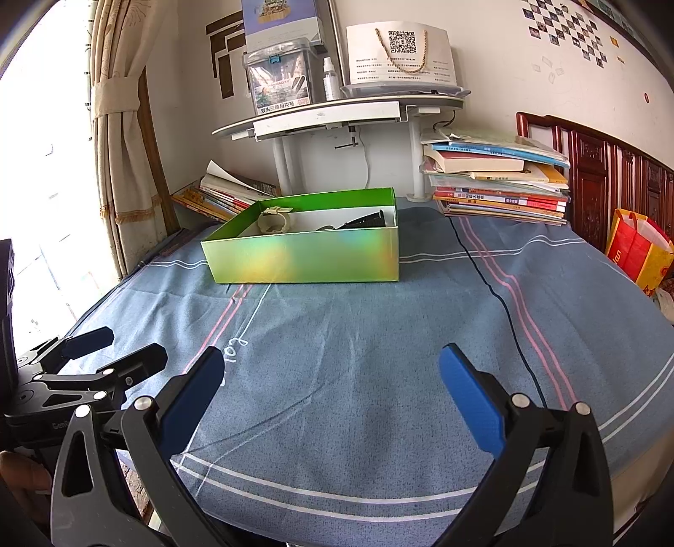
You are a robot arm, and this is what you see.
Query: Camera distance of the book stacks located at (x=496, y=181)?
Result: 38.6 cm.
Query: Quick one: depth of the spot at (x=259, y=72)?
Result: 42.5 cm.
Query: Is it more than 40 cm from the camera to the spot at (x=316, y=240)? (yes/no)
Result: No.
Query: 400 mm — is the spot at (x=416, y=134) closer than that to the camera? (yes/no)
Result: No.
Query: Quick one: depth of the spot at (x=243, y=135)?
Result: 41.5 cm.
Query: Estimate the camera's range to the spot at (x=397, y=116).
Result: 33.8 cm.
